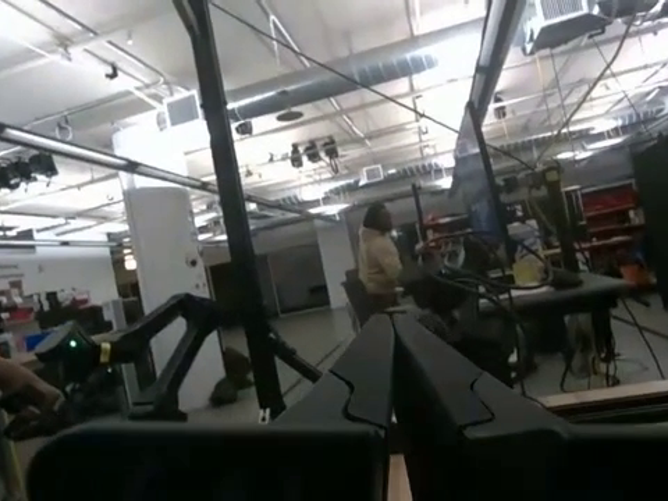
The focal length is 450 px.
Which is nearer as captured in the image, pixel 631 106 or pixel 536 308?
pixel 536 308

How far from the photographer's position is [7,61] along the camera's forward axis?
3.35 metres

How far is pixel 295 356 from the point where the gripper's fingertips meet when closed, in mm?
750

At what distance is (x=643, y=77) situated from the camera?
4634 mm

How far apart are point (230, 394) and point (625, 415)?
4.43 m

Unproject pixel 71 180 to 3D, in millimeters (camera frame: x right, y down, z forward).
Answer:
(-2712, -728, 4728)

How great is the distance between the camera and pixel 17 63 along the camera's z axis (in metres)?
3.38

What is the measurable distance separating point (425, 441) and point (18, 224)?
5696mm

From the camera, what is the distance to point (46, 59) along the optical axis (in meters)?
3.41

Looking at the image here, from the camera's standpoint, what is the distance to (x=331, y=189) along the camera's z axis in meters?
5.22

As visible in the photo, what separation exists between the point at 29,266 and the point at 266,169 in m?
2.64

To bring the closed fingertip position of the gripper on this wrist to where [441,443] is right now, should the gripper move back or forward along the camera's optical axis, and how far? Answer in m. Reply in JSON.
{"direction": "back", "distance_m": 0.043}

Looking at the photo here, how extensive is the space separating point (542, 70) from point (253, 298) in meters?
5.01

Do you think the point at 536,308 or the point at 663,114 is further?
the point at 663,114

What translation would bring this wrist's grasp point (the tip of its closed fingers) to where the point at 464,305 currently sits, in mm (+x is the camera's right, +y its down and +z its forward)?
(168, 57, 516)

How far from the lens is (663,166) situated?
413.3 centimetres

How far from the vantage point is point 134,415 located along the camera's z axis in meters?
0.84

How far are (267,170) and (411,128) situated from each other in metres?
1.71

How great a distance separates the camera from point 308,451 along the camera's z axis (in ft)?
0.12

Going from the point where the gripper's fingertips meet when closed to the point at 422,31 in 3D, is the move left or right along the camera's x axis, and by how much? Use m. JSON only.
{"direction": "right", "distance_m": 0.754}

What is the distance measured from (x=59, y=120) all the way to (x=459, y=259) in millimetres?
4531

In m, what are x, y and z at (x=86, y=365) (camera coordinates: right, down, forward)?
(-0.419, 0.195, 0.772)

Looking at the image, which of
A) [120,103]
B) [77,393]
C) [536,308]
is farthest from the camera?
[120,103]

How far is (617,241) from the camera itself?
483.0 cm

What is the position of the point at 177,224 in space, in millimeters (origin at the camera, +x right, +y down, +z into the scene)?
(-1438, -237, 4198)

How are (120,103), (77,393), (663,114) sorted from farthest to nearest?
1. (663,114)
2. (120,103)
3. (77,393)
